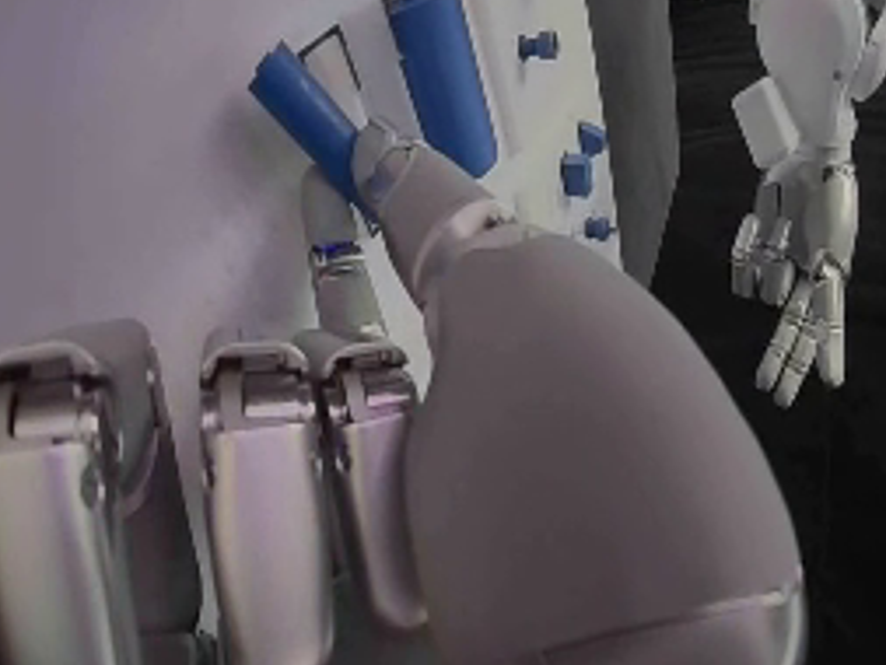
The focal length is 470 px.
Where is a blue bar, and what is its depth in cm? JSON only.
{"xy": [432, 33], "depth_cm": 15.1}
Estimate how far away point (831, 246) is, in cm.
28.4
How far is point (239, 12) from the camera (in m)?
0.121
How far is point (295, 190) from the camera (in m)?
0.143
